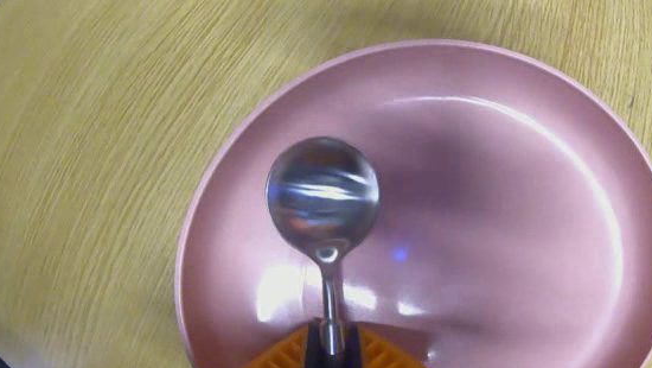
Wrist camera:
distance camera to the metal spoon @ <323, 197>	141 mm
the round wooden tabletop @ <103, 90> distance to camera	199 mm
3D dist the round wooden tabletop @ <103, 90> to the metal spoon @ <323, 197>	160 mm
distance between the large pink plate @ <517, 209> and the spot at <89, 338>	235 mm
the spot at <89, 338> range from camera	173 mm
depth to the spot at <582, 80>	172 mm
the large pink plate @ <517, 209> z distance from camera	155 mm
